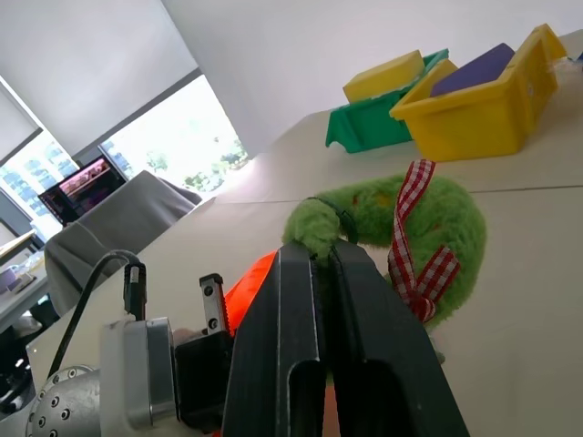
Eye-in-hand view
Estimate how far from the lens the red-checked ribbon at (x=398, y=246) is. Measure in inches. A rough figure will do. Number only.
4
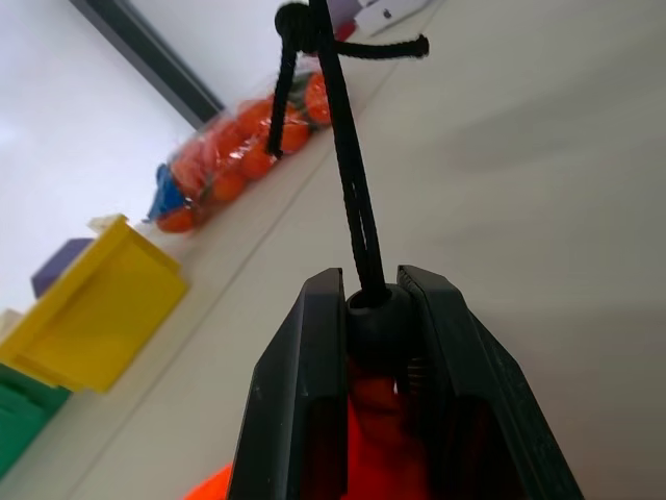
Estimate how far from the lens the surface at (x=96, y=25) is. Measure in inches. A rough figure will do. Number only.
32
